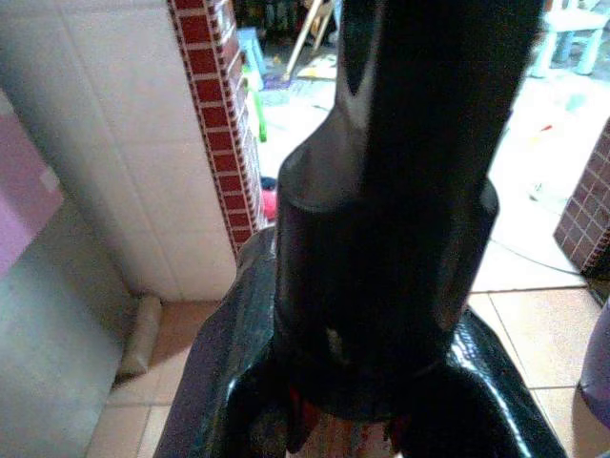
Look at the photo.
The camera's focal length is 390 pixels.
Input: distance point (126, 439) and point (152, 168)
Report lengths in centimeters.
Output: About 58.3 cm
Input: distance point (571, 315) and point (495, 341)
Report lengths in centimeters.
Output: About 113.1 cm
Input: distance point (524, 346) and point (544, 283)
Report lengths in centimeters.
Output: About 22.5 cm
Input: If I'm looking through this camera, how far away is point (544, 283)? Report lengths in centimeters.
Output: About 105.4 cm
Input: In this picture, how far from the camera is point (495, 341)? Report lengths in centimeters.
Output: About 6.6 cm
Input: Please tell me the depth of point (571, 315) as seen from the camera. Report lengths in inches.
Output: About 38.5 in
